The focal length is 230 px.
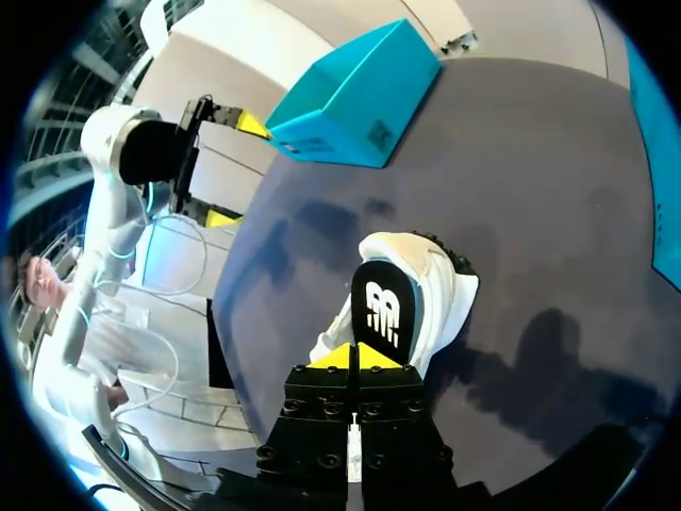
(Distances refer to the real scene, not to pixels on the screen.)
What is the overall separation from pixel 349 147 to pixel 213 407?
2238 mm

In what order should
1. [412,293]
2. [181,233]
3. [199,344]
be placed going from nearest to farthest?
[412,293] < [199,344] < [181,233]

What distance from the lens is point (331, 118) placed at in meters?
0.250

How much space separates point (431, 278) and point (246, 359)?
0.519 m

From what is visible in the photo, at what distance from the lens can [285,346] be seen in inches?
15.06

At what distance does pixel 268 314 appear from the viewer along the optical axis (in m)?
0.450

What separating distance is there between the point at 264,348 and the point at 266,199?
17.66 inches

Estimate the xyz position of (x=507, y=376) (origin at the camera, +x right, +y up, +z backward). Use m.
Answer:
(0.144, -0.109, -0.157)

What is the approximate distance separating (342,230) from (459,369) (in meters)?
0.269

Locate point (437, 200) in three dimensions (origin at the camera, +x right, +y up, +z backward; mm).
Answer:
(104, 77, -262)

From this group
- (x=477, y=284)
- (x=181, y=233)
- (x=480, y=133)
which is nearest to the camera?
(x=477, y=284)

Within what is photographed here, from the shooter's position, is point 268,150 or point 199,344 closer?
point 199,344

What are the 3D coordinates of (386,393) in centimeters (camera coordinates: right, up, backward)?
(1.1, -4.4, -6.6)

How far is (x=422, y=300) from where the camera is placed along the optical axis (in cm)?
15.9

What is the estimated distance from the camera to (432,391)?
0.201 m

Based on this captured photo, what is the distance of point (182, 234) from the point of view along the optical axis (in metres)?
1.529

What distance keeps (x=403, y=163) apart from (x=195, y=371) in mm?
901

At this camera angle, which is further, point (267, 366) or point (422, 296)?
point (267, 366)

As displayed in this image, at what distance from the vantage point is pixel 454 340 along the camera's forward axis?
0.205 metres

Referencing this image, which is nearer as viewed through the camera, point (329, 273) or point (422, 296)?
point (422, 296)

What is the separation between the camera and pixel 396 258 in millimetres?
146

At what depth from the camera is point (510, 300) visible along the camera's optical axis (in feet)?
0.583

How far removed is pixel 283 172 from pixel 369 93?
0.432m
